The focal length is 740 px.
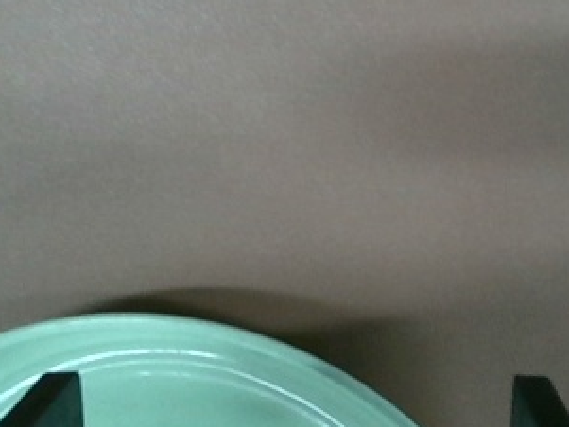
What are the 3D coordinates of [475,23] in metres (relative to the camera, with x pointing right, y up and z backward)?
(0.048, 0.048, -0.178)

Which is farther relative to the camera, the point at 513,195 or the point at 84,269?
the point at 84,269

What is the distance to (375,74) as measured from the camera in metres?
0.185

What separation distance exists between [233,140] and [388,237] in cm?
4.8

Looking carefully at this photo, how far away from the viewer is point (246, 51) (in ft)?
0.620

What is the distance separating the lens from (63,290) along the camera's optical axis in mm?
213

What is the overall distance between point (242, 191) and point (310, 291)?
3.3 centimetres

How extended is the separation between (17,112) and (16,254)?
40 mm

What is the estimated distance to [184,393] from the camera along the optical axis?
20.9 centimetres

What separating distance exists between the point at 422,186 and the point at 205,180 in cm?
5.8

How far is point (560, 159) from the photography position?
18.2 centimetres

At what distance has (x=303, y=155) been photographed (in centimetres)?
19.3

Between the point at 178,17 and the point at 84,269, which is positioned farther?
the point at 84,269

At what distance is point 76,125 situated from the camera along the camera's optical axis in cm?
20.1

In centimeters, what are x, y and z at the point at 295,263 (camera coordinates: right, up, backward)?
(0.3, -1.3, -20.0)

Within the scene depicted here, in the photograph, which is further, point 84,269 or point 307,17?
point 84,269

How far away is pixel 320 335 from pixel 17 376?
8.4 cm

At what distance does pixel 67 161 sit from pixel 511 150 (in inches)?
4.68

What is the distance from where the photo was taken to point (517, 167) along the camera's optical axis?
0.604 feet

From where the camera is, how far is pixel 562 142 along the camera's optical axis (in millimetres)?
181

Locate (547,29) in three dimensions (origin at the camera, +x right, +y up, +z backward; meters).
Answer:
(0.066, 0.046, -0.175)
